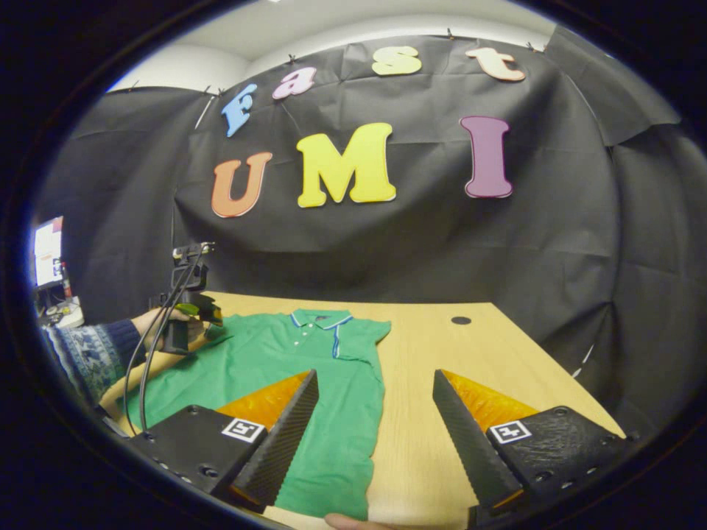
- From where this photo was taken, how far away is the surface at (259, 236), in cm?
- 83.7 centimetres.
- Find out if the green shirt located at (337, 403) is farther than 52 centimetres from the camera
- no
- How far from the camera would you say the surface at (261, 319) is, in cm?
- Around 59.3 centimetres.
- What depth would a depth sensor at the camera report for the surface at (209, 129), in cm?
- 89.6 centimetres.
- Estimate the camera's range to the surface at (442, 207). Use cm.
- I'd estimate 64.4 centimetres.
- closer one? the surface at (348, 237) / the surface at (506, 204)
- The surface at (506, 204).
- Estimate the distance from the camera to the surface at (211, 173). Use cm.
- Maybe 88.1 centimetres.
